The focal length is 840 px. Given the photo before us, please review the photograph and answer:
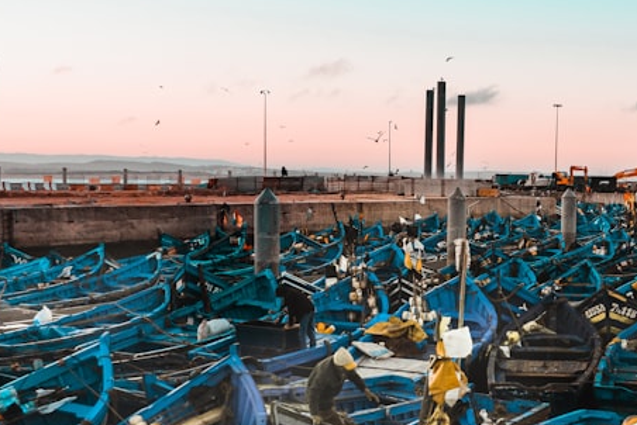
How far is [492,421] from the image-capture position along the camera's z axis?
617 inches

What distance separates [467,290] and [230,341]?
7086mm

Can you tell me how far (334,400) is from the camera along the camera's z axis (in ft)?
49.2

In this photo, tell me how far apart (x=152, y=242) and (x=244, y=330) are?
30622mm

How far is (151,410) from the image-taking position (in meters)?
14.7

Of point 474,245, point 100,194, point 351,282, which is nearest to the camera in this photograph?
point 351,282

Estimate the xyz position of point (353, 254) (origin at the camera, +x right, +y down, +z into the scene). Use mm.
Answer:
(1590, 1884, 37831)

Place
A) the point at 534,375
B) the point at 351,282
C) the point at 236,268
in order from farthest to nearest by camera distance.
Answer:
the point at 236,268 > the point at 351,282 > the point at 534,375

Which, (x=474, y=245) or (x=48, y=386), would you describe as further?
(x=474, y=245)

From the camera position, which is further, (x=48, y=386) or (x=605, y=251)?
(x=605, y=251)

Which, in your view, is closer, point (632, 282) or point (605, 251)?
point (632, 282)

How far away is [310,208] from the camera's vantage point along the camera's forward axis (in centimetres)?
6335

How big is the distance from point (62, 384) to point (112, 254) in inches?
1502

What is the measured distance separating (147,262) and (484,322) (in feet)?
55.6

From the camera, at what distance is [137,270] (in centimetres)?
3495

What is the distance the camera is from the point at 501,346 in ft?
68.3

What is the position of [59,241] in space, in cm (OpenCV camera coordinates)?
(-1511, 181, 5275)

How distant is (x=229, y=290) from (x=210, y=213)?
32.0m

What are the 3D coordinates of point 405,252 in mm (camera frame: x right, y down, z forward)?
(3493, 1625, 33619)

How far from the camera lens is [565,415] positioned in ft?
49.7

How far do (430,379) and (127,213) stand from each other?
45.8 m

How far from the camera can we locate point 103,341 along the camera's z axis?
1770 cm

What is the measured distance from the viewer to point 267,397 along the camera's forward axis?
16910 millimetres
